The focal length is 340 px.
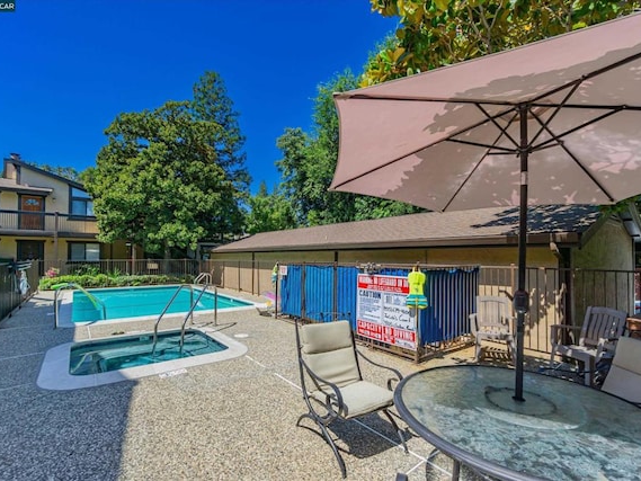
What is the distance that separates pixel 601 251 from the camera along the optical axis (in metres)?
8.40

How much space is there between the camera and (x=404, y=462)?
3153mm

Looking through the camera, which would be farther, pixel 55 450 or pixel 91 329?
pixel 91 329

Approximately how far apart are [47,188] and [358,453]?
28.5 metres

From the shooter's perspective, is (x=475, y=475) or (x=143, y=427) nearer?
(x=475, y=475)

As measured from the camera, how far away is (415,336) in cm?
607

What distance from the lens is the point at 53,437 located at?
3606 mm

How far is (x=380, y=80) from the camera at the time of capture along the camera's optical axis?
5471mm

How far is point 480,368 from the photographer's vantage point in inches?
128

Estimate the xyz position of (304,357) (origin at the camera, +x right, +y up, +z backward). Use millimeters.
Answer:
(-178, -1352, -3904)

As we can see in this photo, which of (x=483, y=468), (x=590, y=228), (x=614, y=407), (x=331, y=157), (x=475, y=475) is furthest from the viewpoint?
(x=331, y=157)

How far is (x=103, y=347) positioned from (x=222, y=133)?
24.2 meters

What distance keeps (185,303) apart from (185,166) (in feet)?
36.1

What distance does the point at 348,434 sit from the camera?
12.0ft

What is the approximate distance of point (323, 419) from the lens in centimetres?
355

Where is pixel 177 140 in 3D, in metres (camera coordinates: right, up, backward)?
(-10.10, 7.10, -24.11)

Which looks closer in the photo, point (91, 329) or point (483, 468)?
point (483, 468)

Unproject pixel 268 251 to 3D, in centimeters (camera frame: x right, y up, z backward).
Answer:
(-274, -59, -1802)

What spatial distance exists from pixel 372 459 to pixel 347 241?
9.40 m

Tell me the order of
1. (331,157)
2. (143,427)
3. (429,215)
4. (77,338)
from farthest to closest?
(331,157), (429,215), (77,338), (143,427)

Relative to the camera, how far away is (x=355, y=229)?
586 inches

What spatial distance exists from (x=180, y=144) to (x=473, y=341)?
2334 centimetres

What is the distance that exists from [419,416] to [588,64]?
7.83ft
